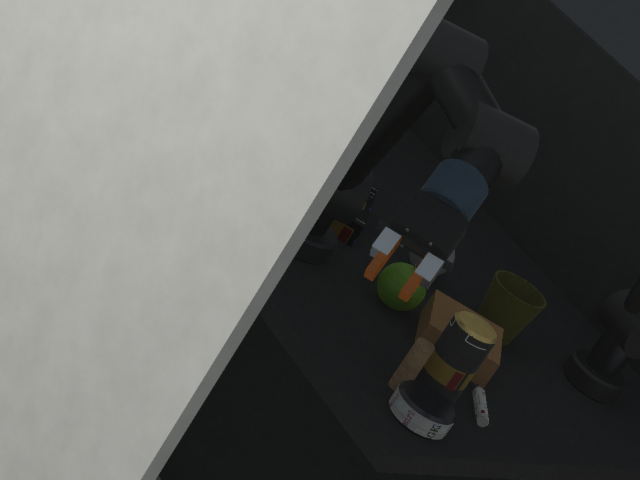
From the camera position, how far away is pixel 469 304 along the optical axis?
106.55 inches

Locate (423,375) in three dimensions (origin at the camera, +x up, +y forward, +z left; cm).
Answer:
(-17.8, 233.4, -13.6)

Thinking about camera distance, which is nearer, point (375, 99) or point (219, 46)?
point (375, 99)

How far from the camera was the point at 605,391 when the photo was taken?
8.649ft

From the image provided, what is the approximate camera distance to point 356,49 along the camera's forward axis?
1.770m

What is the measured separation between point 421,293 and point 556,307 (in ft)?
1.470

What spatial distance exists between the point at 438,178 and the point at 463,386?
295 millimetres

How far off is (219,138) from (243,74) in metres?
0.074

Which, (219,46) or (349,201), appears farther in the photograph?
(349,201)

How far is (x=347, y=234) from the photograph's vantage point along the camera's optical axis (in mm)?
2644

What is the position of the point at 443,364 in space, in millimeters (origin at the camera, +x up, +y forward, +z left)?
(-163, 2315, -161)

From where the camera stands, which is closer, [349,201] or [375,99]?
[375,99]

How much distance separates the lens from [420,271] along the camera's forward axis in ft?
7.110

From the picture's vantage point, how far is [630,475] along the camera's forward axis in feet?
8.249

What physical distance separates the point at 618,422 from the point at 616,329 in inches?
5.46

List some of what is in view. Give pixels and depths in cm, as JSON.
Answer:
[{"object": "cylinder", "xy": [412, 362], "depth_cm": 230.3}]

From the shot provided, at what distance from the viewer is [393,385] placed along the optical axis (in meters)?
2.320

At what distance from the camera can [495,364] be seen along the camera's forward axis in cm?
245.8
